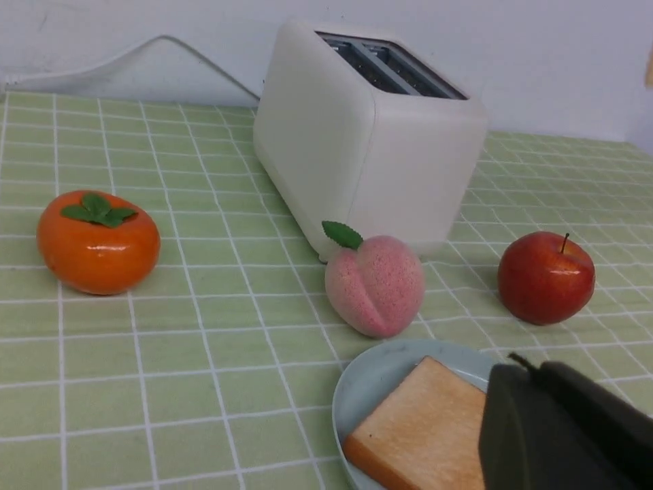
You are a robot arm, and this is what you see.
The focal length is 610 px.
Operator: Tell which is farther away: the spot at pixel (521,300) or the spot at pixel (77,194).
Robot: spot at pixel (521,300)
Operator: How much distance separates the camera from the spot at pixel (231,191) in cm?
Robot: 60.9
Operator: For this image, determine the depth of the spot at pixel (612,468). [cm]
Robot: 8.7
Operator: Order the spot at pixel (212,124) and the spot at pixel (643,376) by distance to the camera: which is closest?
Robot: spot at pixel (643,376)
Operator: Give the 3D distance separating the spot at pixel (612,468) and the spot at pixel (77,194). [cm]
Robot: 41.5
